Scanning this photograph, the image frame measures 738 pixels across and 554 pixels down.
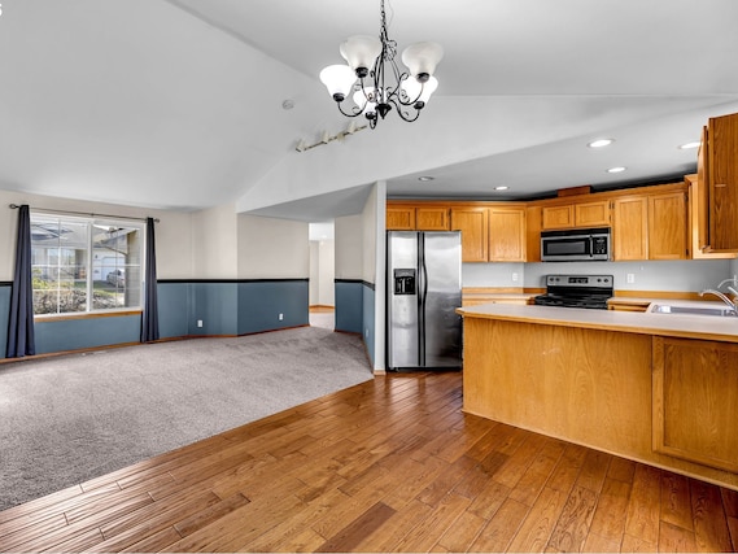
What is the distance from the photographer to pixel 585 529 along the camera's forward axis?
167cm

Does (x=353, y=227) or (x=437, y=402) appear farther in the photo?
(x=353, y=227)

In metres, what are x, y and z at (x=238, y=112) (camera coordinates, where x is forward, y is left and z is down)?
(4.17, 1.53, -1.91)

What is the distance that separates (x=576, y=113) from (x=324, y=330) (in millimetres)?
5573

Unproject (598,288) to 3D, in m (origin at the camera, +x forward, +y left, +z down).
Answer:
(4.71, -2.90, 0.15)

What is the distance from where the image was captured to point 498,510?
1.80 metres

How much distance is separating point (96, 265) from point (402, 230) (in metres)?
4.81

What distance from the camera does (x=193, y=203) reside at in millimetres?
6039

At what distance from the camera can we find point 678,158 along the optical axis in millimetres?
3562

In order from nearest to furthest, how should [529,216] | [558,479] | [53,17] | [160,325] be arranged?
1. [558,479]
2. [53,17]
3. [529,216]
4. [160,325]

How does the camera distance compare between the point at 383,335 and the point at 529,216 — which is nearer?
the point at 383,335

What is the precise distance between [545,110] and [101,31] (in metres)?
3.59

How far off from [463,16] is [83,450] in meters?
3.37

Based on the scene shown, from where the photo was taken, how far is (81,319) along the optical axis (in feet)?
17.3

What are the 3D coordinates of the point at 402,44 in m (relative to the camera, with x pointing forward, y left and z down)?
(2.11, -0.19, -1.34)

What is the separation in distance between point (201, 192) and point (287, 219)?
177cm

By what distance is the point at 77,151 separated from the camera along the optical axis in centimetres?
407

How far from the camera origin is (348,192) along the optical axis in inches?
191

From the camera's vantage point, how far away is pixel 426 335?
14.1 ft

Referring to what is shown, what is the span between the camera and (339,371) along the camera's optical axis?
4.25 metres

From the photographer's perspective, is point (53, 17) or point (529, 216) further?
point (529, 216)

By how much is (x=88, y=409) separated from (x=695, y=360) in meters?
4.42

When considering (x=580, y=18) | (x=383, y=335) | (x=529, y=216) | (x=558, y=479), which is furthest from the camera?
(x=529, y=216)
